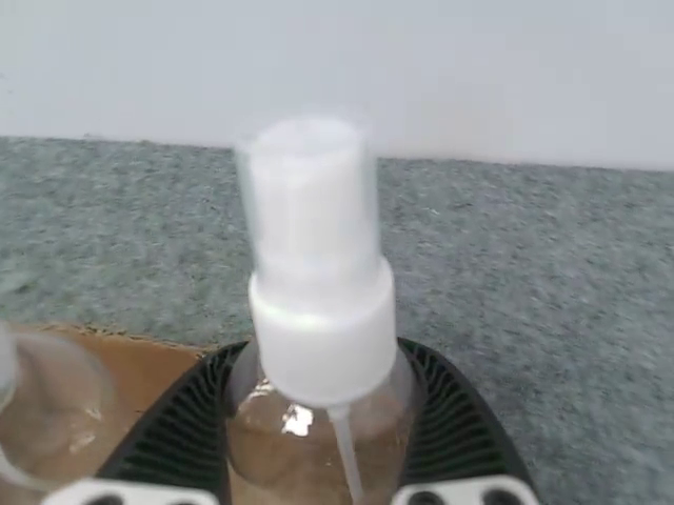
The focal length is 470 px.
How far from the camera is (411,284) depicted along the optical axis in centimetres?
30.9

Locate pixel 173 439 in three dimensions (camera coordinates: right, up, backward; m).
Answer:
(-0.031, -0.033, -0.086)

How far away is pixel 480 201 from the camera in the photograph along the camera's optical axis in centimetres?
35.3

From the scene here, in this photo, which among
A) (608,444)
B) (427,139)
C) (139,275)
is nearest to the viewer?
(608,444)

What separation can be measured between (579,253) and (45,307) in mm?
341

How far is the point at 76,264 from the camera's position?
12.01 inches

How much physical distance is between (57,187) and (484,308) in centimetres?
31.7

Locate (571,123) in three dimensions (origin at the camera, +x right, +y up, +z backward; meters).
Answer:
(0.176, 0.102, -0.374)

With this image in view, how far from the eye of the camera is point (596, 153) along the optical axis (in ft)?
1.28

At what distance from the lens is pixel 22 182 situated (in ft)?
1.16

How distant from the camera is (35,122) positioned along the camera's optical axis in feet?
1.22

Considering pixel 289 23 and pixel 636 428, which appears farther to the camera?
pixel 289 23

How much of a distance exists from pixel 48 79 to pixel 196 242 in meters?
0.16

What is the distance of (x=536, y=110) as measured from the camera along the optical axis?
1.208ft

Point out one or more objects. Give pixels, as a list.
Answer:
- clear bottle (317, 411)

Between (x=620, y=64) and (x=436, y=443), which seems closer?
(x=436, y=443)

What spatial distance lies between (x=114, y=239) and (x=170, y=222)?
0.124ft

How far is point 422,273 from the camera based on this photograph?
0.31 metres
